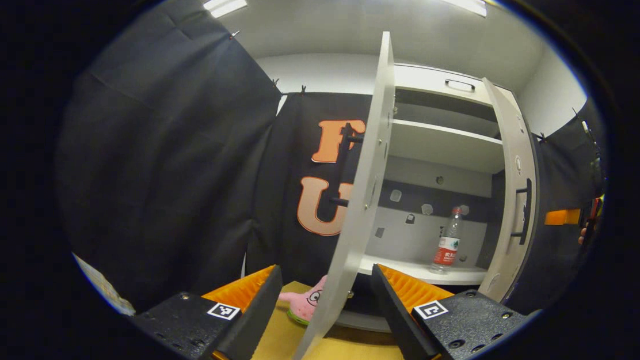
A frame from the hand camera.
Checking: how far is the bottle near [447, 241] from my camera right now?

0.396 m

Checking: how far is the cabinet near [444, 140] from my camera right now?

0.463 m

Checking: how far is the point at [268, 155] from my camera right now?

1.039 m

